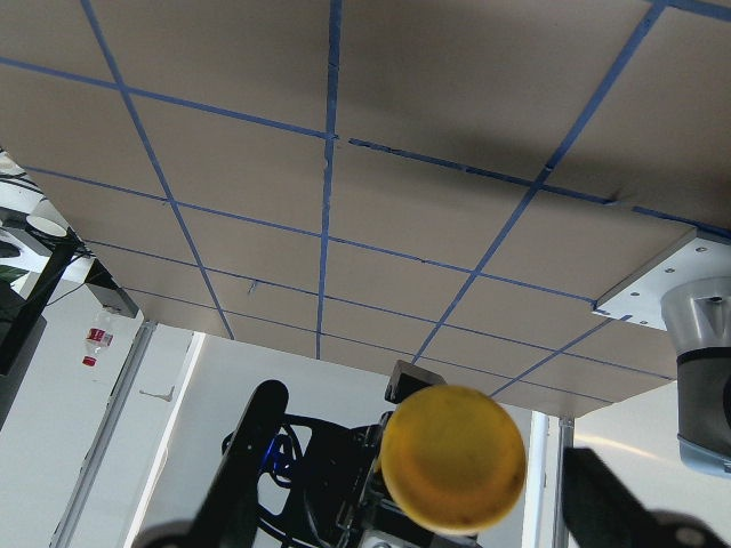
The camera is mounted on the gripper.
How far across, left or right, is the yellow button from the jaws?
right by 1.0 inches
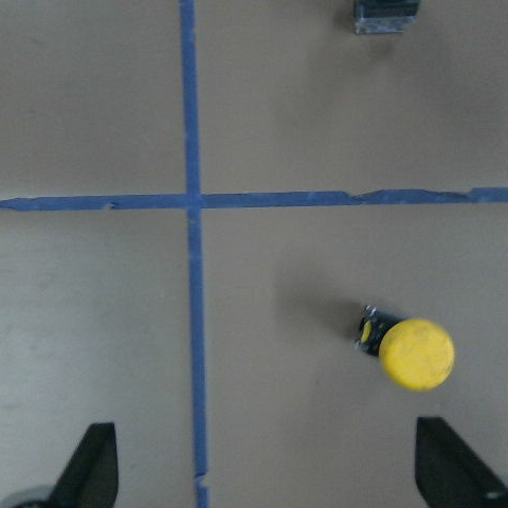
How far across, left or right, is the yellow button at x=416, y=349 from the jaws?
right by 3.5 inches
